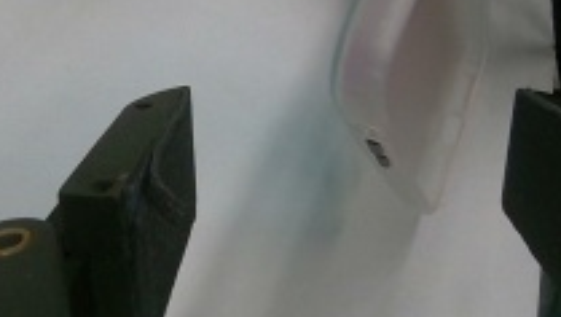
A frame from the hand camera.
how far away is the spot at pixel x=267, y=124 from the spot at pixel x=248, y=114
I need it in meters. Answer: 0.010
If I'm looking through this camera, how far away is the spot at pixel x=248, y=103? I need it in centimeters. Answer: 25.9
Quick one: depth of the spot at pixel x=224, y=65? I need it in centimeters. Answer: 26.3
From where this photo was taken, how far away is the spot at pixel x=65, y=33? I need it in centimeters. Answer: 24.0
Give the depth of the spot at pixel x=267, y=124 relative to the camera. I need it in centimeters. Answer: 25.8
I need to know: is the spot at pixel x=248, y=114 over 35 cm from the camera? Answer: No
